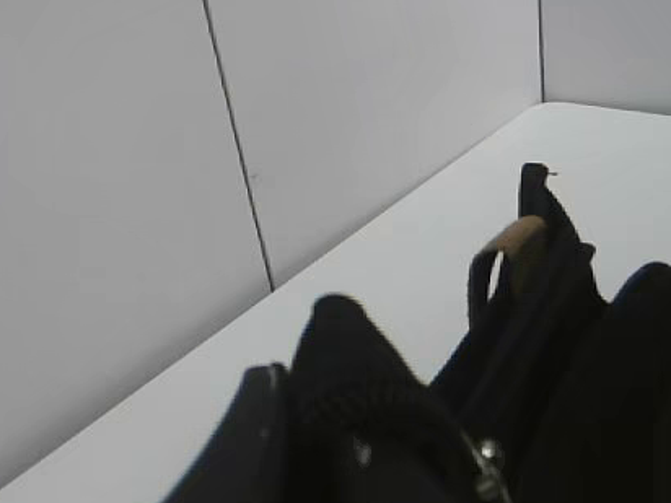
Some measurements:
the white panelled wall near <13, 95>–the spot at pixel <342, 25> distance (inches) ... 10
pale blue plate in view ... False.
